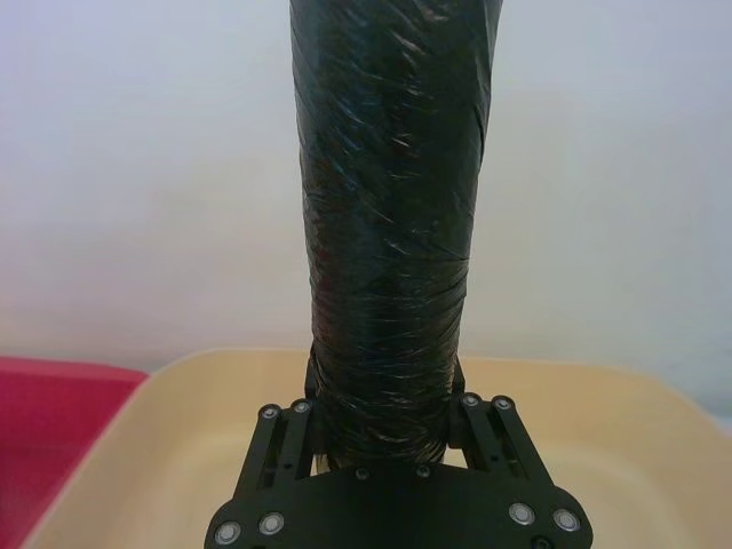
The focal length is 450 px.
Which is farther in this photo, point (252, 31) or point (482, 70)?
point (252, 31)

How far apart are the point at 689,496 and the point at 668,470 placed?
19 millimetres

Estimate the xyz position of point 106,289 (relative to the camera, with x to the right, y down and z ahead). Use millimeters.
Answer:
(-225, 13, 384)

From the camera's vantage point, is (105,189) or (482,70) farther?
(105,189)

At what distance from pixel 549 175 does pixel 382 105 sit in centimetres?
25.6

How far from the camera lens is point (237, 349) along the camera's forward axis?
0.31 m

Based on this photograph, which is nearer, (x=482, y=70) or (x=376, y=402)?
(x=482, y=70)

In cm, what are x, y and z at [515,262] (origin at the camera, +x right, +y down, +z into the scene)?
(11.5, -0.9, 35.0)

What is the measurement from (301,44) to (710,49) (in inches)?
11.74

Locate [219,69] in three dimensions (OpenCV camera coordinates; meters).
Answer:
(-0.100, -0.137, 0.299)

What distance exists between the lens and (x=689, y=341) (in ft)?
1.23

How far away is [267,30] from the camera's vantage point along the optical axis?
28.5 centimetres

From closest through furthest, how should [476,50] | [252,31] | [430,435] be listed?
[476,50] → [430,435] → [252,31]

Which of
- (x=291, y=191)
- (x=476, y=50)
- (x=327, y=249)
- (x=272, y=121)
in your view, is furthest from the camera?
(x=291, y=191)

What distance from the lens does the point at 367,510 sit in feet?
0.34

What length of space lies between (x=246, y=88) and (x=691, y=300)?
0.38 meters

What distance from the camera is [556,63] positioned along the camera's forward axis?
277 mm

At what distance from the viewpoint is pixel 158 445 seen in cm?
29.4

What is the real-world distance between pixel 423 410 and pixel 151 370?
1.187 ft

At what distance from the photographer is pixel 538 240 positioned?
0.34m

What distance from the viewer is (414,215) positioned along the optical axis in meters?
0.10

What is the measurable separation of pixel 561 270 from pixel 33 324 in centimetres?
45.8

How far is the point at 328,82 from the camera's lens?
3.68 inches
